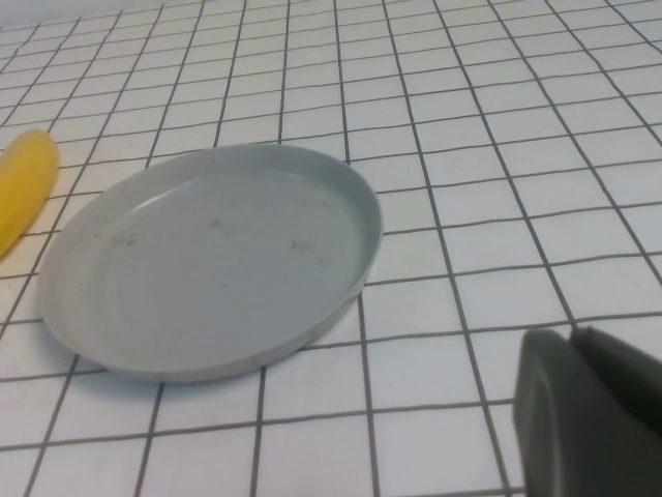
[INFO] pixel (x=581, y=301) depth from viewpoint: 11.9 inches
[INFO] pixel (x=608, y=181) to the grey plate at (x=208, y=260) straight line: 9.4 inches
[INFO] the grey plate at (x=208, y=260) distance to camera: 14.3 inches
